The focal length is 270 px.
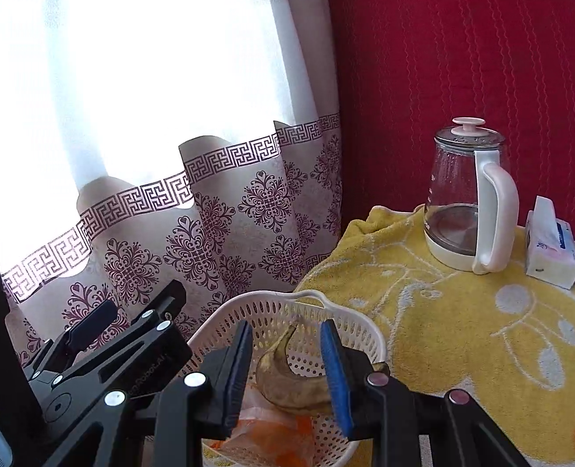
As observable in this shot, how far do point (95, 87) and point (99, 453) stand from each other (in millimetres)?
482

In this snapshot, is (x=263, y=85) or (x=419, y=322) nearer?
(x=419, y=322)

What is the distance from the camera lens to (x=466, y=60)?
1.728 feet

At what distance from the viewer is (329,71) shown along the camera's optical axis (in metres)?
0.775

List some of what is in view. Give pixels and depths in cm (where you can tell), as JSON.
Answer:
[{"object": "yellow towel", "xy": [488, 342], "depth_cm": 21.9}, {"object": "brown-spotted banana", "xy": [289, 382], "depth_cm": 18.2}, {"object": "white perforated basket", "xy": [359, 334], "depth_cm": 22.8}, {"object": "glass kettle", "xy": [466, 200]}, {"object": "tissue pack", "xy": [552, 250]}]

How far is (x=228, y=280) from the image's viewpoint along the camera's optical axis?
627mm

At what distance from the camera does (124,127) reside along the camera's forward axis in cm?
35.4

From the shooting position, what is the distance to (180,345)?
106 mm

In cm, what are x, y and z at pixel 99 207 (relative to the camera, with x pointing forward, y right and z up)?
(38.4, -32.0, 5.1)

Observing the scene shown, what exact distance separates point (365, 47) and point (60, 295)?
1000 millimetres

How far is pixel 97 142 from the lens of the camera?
0.355m

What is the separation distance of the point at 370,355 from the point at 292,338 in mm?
92

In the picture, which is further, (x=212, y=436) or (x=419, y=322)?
(x=419, y=322)

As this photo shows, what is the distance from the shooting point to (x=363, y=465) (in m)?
0.157

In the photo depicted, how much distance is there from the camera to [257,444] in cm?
15.3

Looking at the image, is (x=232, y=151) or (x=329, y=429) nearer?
(x=329, y=429)

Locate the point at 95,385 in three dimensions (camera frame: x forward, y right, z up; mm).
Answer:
(71, -73, -55)

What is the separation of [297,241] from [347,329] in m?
0.440
